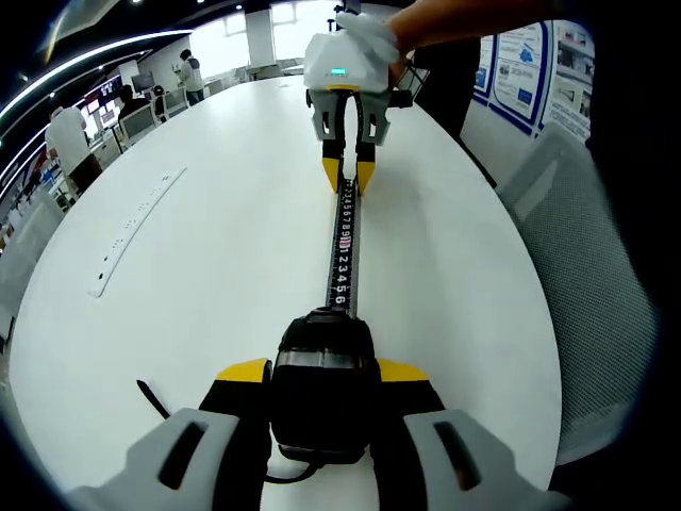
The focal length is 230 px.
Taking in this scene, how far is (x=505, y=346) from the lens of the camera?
14.6 centimetres

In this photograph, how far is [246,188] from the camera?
28.8 centimetres

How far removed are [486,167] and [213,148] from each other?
2.434 metres

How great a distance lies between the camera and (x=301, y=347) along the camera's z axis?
8.6 cm

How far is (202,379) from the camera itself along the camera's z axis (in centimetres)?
13.8

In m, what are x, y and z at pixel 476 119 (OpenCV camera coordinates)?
(1.606, -1.514, 1.689)

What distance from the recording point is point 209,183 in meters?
0.306

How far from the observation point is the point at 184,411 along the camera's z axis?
0.162 ft

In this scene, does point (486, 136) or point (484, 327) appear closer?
point (484, 327)

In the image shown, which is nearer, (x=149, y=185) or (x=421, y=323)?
(x=421, y=323)

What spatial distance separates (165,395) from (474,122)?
288.1 centimetres

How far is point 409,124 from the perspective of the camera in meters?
0.479

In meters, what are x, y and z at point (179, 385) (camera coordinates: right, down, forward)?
(-0.125, 0.106, 0.131)

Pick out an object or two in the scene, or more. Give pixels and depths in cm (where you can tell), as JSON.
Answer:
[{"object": "black tape measure case", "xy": [326, 375], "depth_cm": 7.8}, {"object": "grey mesh chair", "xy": [597, 265]}]

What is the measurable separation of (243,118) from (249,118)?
29mm

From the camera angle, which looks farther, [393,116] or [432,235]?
[393,116]

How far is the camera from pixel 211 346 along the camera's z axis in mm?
156

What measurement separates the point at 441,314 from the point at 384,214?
0.131 meters
